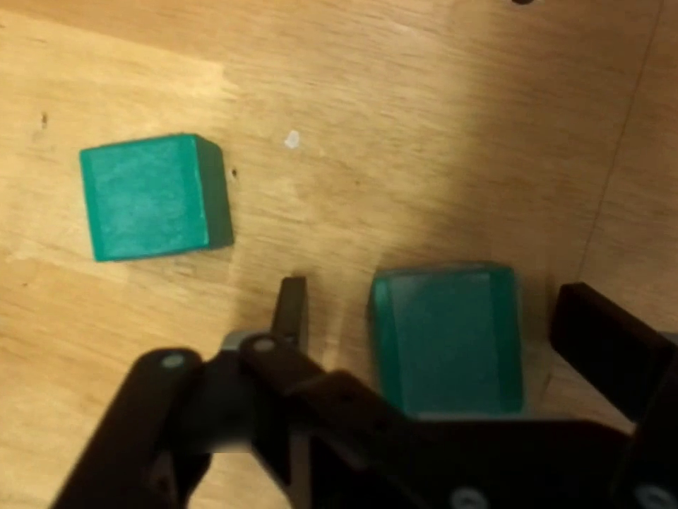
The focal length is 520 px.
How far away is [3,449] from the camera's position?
178mm

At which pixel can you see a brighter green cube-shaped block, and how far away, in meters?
(147, 199), 0.144 meters

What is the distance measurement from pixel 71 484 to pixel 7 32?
15.9cm

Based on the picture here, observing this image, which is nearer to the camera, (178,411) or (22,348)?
(178,411)

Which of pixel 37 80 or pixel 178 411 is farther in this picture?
pixel 37 80

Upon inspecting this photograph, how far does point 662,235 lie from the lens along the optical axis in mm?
156

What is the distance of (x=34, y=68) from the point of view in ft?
0.56

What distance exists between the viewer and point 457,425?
93 millimetres

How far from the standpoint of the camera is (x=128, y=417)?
0.302 ft

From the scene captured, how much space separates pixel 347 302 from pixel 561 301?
6.5cm

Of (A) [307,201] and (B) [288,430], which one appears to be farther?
(A) [307,201]

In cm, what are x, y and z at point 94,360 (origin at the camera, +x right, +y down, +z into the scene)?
(-8.1, 3.6, 17.4)

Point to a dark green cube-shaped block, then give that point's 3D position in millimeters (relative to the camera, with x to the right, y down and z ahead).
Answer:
(448,338), at (29, 22, 135)

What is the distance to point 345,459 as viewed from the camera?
8.3 cm

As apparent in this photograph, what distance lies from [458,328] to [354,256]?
0.144 feet

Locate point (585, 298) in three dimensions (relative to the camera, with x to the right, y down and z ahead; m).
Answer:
(0.068, 0.012, 0.143)

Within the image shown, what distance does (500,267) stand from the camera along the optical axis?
13.4 cm

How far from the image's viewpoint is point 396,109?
161 mm
